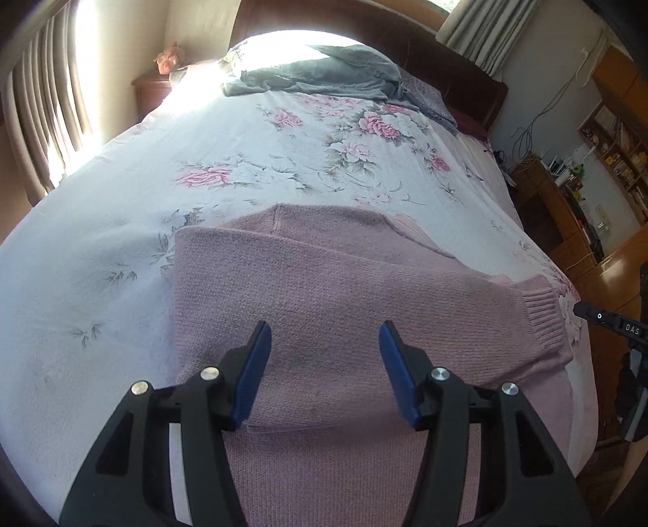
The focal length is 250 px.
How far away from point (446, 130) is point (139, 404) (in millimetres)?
1323

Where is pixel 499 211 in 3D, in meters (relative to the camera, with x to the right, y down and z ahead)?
(0.584, -0.188, 0.678)

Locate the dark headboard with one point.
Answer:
[405, 44]

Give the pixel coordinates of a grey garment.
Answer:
[324,73]

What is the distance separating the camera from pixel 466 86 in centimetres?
111.6

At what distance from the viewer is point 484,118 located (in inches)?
50.40

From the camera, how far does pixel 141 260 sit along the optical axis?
200 mm

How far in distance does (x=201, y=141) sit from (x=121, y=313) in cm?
42.4

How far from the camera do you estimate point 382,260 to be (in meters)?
0.229

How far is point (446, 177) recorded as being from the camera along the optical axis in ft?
2.288

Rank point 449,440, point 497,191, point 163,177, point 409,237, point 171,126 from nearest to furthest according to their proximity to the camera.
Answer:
point 449,440 < point 409,237 < point 163,177 < point 171,126 < point 497,191

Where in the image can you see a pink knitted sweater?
[348, 292]

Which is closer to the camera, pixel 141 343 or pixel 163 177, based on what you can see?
pixel 141 343

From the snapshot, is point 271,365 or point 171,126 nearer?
point 271,365

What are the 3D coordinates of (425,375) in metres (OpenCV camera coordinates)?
(0.034, 0.038, 0.076)

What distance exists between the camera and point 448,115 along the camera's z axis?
1.066m

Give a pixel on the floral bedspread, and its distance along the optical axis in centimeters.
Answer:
(251, 161), 43.1 centimeters

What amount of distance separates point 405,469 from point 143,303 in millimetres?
260

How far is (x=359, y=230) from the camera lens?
0.243 m

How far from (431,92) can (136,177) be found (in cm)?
149.9

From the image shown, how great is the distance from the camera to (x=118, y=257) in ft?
0.629
